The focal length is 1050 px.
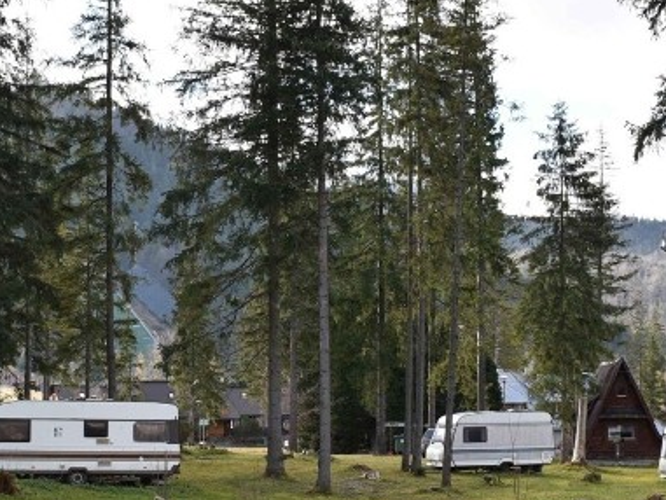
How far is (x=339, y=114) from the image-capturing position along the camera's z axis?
2862 cm

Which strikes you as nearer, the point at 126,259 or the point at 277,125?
the point at 277,125

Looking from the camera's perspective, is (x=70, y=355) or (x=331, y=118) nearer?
(x=331, y=118)

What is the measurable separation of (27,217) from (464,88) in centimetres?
1336

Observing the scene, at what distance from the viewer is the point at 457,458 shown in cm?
3901

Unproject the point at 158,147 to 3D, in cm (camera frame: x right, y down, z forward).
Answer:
(-526, -305, 3171)

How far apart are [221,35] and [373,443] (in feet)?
101

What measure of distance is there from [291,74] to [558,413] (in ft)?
98.3

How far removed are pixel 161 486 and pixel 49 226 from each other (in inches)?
356

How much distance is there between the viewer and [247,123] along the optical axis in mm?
29132

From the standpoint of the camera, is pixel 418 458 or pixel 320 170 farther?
pixel 418 458

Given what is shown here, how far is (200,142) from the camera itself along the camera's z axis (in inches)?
1160

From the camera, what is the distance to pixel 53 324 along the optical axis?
120 ft

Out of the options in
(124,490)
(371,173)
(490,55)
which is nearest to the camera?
(124,490)

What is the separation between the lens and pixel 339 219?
3014cm

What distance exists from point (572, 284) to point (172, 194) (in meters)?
19.9

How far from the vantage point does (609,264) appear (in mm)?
47482

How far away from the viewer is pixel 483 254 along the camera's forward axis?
39746 millimetres

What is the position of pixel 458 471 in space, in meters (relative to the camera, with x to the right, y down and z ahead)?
(4.76, 8.37, 39.60)

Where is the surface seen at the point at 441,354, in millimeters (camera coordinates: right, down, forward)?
(4954, 4794, 48463)

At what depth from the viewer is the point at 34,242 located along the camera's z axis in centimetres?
3094

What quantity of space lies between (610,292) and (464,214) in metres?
17.3

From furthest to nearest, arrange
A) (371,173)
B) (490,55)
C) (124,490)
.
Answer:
(371,173) → (490,55) → (124,490)
